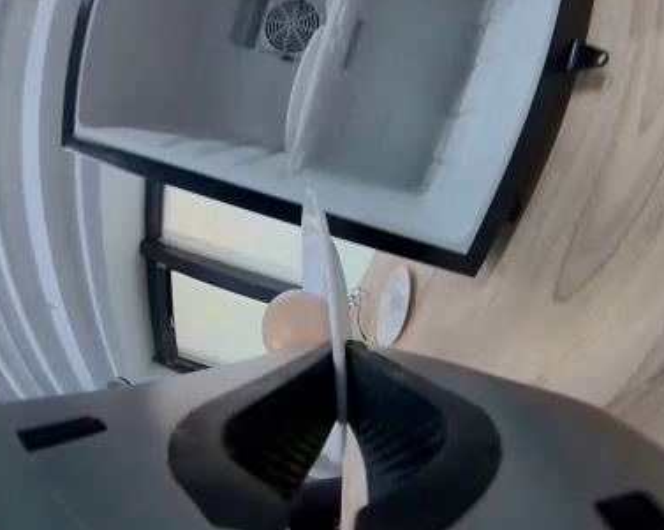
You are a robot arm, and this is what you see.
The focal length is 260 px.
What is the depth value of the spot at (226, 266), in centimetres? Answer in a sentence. The range from the camera to the spot at (226, 266) is 127.6 centimetres.
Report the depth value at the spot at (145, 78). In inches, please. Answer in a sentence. In camera coordinates, the spot at (145, 78) has a depth of 9.4 inches.
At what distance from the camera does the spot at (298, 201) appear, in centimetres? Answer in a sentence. The camera is separated from the spot at (298, 201) by 21.4 centimetres.
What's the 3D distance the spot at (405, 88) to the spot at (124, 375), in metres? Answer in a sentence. The vector from the spot at (405, 88) to the spot at (124, 375) has a length of 2.048 metres.
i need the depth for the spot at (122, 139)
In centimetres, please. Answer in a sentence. The spot at (122, 139) is at a depth of 20.1 centimetres.
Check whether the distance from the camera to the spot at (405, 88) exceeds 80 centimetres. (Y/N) N
